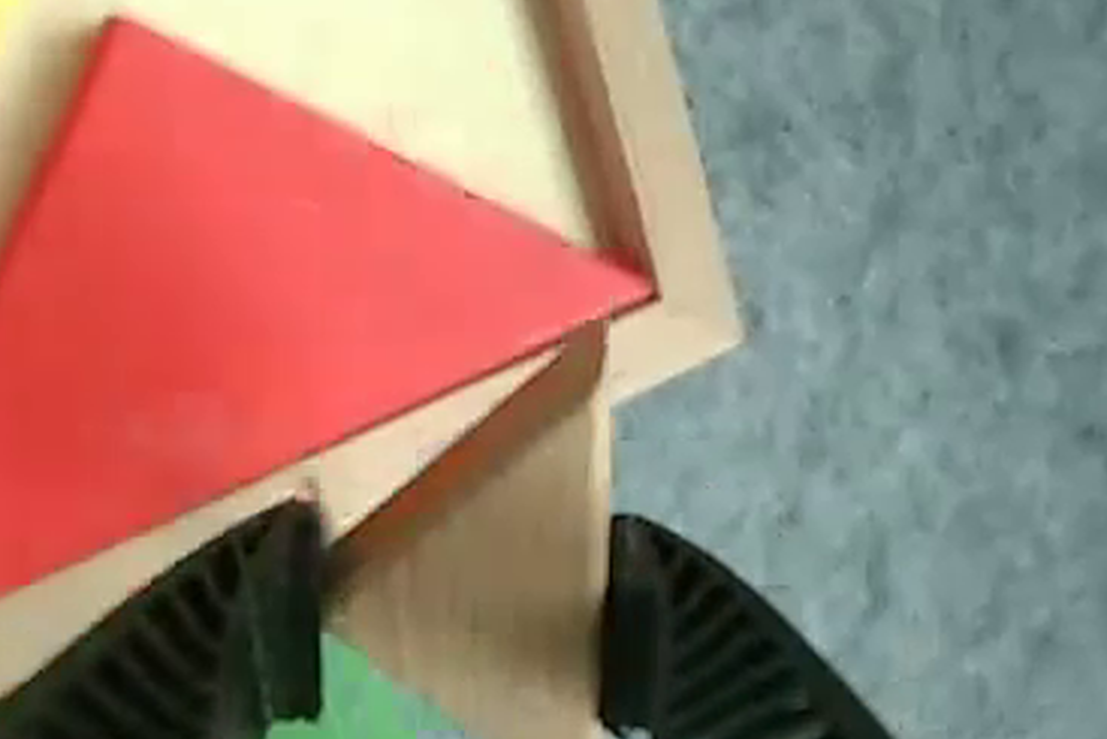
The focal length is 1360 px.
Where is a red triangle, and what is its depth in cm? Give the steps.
Location: (230, 282)
Edge pixels: (70, 108), (242, 484)
Size in the image = sqrt((242 - 70)**2 + (484 - 108)**2) = 413 px
Actual size ~ 4.3 cm
Distance from the camera = focal length * actual size / size in the image = 1360 * 4.3 / 413 = 14.2 cm
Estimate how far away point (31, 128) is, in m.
0.14
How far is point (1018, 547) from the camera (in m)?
0.20
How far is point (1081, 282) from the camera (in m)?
0.20
